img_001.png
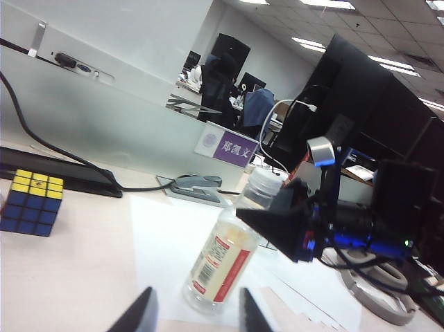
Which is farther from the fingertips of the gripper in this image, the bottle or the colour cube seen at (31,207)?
the colour cube
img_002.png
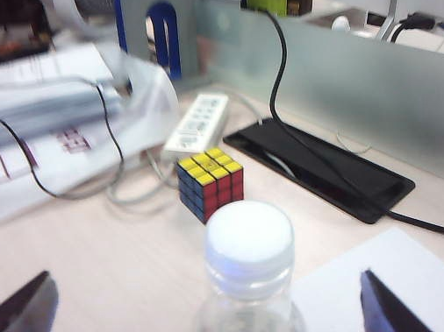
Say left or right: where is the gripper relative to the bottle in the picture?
left
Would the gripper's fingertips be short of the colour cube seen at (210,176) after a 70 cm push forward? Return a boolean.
false
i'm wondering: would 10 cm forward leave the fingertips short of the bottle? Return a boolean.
false
